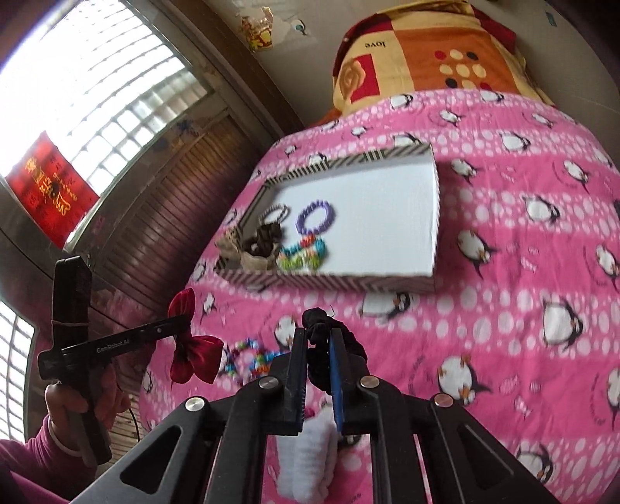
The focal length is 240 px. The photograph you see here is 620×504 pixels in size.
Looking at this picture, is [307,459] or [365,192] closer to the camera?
[307,459]

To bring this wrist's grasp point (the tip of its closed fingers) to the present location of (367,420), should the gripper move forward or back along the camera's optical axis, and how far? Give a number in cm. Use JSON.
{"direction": "back", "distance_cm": 6.8}

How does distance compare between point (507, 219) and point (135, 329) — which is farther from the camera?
point (507, 219)

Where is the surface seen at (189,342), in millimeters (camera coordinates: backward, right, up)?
(-221, -129, -71)

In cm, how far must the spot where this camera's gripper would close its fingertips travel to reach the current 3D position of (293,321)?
15.4

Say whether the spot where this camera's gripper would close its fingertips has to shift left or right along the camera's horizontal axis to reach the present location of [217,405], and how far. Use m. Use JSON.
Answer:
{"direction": "left", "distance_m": 0.033}

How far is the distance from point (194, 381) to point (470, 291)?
38.1 cm

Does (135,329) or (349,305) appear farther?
(349,305)

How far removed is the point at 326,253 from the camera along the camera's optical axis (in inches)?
12.32

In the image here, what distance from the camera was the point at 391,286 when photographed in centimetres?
22.4

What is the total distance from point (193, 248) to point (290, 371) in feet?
2.080

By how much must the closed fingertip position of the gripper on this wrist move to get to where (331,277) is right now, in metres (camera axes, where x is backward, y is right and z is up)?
(-0.117, 0.019, 0.034)

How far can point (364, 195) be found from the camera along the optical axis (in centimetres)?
33.6

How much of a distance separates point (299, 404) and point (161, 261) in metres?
0.616

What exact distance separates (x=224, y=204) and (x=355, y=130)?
1.477 ft

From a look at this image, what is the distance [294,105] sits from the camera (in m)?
0.762

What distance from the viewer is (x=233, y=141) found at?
0.663 meters

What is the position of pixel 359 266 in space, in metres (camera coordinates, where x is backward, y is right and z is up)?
(-0.275, 0.055, 0.010)

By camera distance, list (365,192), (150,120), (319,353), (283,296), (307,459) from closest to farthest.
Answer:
(319,353)
(307,459)
(283,296)
(365,192)
(150,120)

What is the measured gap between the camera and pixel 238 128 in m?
0.664

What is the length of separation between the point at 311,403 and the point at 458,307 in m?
0.170

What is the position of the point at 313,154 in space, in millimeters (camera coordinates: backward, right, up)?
(-475, 2, 262)

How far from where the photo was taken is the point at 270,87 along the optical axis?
678 millimetres

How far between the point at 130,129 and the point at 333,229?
0.597 m

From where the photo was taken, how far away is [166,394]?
32.7 centimetres

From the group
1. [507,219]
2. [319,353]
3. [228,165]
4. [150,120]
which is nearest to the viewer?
[319,353]

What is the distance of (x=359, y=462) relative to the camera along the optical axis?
0.520 feet
